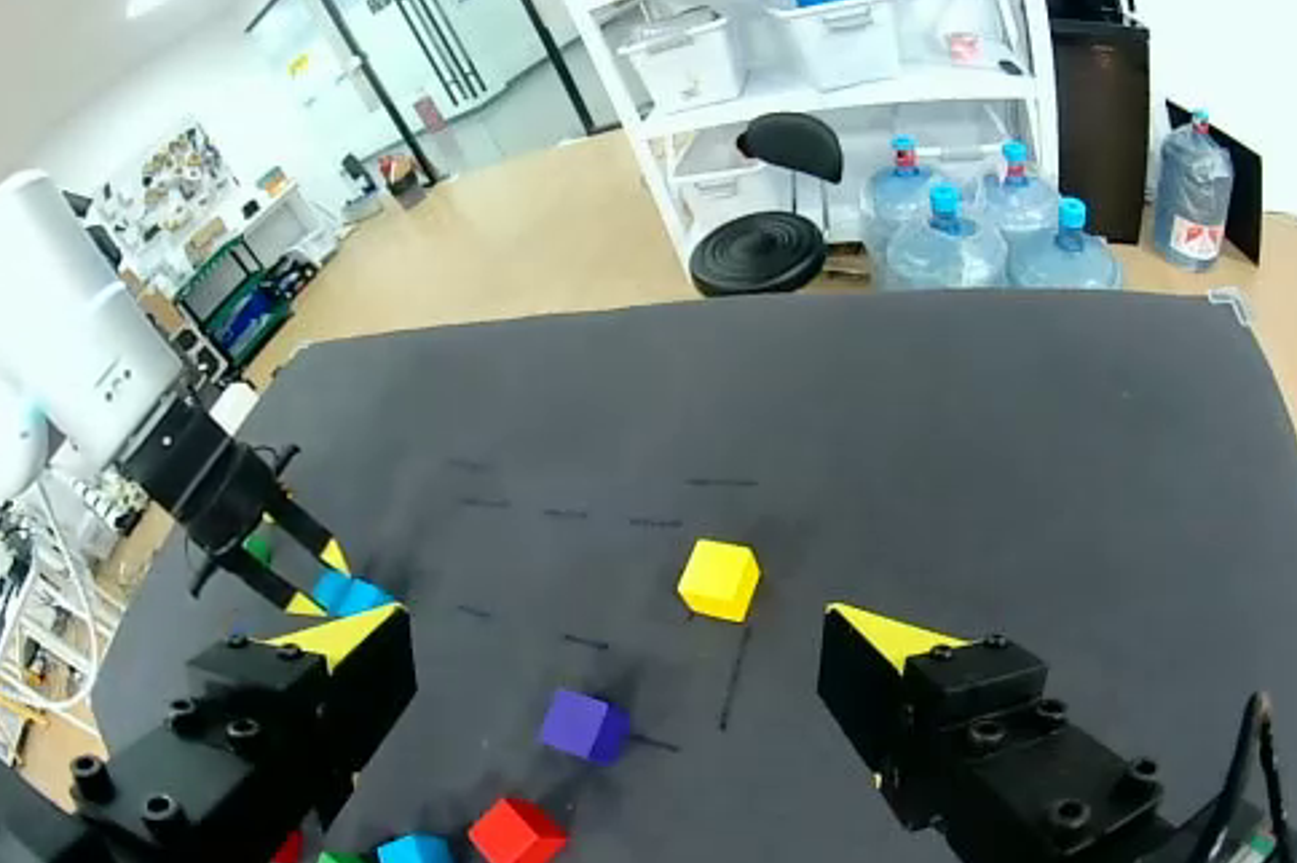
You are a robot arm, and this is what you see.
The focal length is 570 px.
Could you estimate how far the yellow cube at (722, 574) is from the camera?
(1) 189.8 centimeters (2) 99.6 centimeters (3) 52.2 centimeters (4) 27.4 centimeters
4

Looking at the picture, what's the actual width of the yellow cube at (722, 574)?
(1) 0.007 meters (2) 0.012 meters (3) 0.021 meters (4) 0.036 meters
4

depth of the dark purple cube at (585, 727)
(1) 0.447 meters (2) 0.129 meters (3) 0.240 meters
3

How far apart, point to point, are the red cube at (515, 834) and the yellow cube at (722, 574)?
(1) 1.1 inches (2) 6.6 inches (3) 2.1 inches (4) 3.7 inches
2

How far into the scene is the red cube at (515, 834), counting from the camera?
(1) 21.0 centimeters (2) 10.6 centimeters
1

